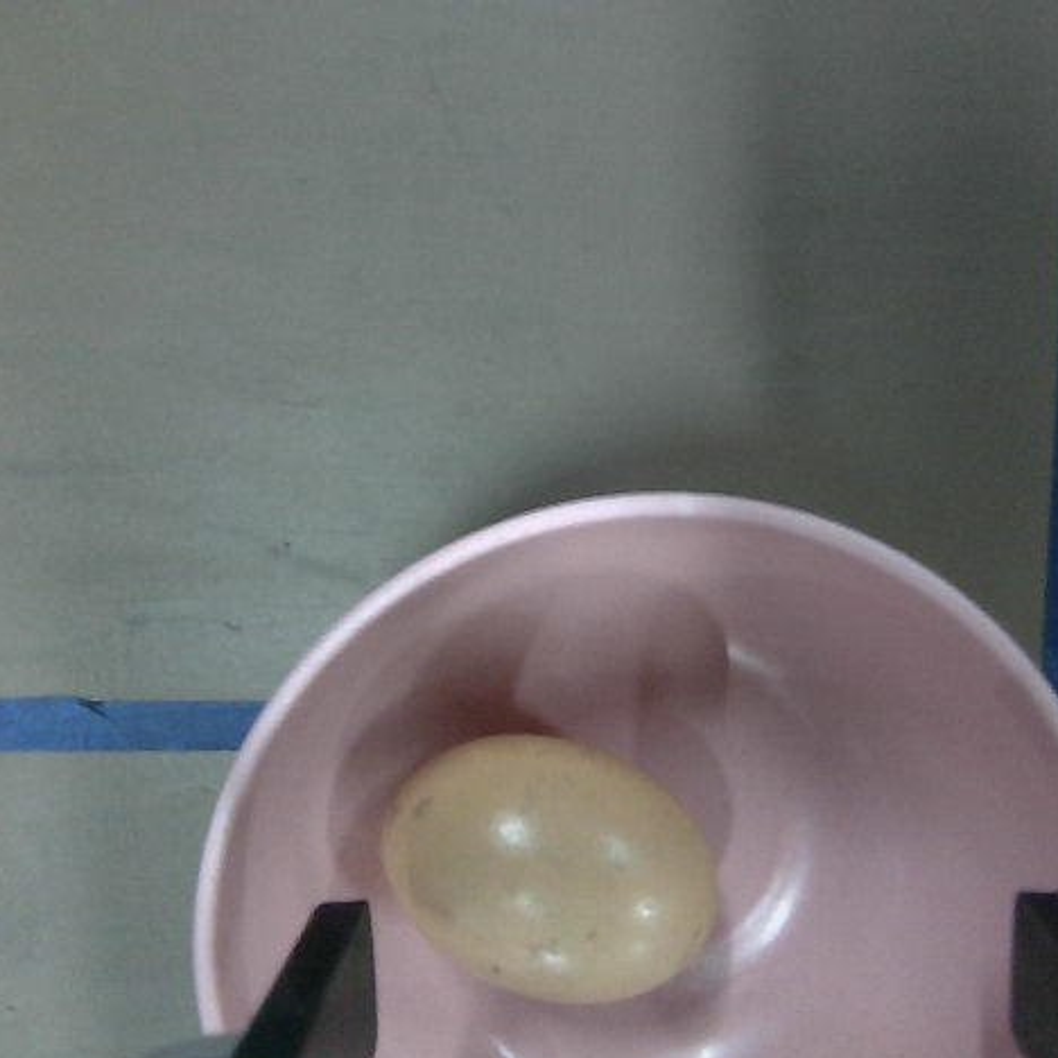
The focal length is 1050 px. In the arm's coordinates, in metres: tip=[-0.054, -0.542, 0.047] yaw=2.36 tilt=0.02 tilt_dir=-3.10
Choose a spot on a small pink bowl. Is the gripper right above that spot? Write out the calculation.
Small pink bowl: pixel (937, 679)
Going straight down, the gripper lands at: (676, 881)
Error right in the picture ≈ 0.040 m
Error up in the picture ≈ 0.036 m
Picture right, in the arm's axes = (cos(yaw), sin(yaw)) = (cos(2.36), sin(2.36)) = (-0.710, 0.704)
Picture up, in the arm's axes = (-sin(yaw), cos(yaw)) = (-0.704, -0.710)
Move = error right × picture right + error up × picture up = 0.040 × (-0.710, 0.704) + 0.036 × (-0.704, -0.710) = (-0.054, 0.003) m
Goal = tip + move = (-0.054, -0.542) + (-0.054, 0.003) = (-0.108, -0.539) m
Length of the move = √((-0.054)² + 0.003²) = 0.054 m
Lined up (within 0.02 m)? 0.054 ≥ 0.02, so no
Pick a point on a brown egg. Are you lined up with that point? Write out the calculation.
Brown egg: pixel (552, 871)
Going straight down, the gripper lands at: (676, 881)
Error right in the picture ≈ -0.020 m
Error up in the picture ≈ 0.003 m
Picture right, in the arm's axes = (cos(yaw), sin(yaw)) = (cos(2.36), sin(2.36)) = (-0.710, 0.704)
Picture up, in the arm's axes = (-sin(yaw), cos(yaw)) = (-0.704, -0.710)
Move = error right × picture right + error up × picture up = -0.020 × (-0.710, 0.704) + 0.003 × (-0.704, -0.710) = (0.012, -0.016) m
Goal = tip + move = (-0.054, -0.542) + (0.012, -0.016) = (-0.042, -0.558) m
Length of the move = √(0.012² + (-0.016)²) = 0.02000 m
Lined up (within 0.02 m)? 0.02000 ≥ 0.02, so no
